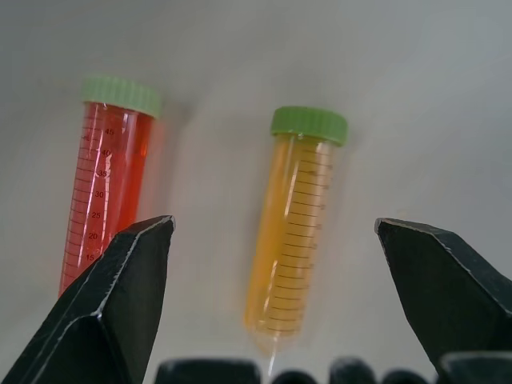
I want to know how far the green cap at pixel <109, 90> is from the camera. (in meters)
around 0.141 meters
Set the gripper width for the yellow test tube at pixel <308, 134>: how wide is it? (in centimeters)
around 3.0 centimeters
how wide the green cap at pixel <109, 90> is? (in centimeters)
around 1.3 centimeters
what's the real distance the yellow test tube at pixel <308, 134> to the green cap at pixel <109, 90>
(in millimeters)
around 92 millimeters
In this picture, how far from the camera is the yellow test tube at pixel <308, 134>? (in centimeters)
around 14.1 centimeters
